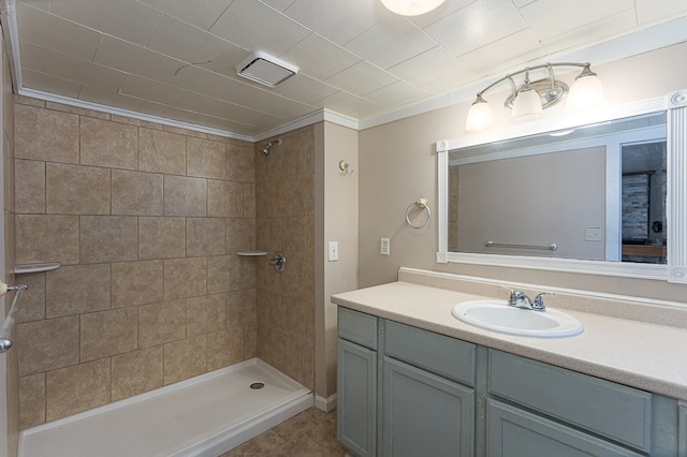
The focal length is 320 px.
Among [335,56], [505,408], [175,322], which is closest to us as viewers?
[505,408]

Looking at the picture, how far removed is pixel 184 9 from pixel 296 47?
464 millimetres

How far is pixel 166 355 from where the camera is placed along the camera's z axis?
94.3 inches

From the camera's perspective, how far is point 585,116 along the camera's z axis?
1.47 meters

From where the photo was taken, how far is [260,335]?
2.86 m

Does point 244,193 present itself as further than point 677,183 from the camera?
Yes

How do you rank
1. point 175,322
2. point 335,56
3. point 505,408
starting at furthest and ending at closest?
point 175,322 → point 335,56 → point 505,408

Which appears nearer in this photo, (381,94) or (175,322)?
(381,94)

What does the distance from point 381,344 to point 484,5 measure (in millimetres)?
1494

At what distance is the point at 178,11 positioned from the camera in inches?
47.0

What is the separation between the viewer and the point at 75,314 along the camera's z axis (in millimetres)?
2016

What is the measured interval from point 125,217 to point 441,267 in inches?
85.8

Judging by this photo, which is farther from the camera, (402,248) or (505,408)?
(402,248)

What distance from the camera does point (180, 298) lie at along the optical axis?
97.0 inches

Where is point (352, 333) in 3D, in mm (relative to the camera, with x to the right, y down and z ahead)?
(49, 560, 1693)

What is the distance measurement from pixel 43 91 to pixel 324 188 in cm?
177

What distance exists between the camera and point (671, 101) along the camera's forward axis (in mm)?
1264

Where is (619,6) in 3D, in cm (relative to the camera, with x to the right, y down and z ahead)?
(104, -83, 119)

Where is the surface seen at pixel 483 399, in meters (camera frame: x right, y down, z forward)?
(0.53, 0.64, 1.19)

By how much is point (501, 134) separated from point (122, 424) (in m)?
2.89

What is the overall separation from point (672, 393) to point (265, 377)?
98.7 inches

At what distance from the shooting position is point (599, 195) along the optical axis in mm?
1440

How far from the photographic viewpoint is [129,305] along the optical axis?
2.23m
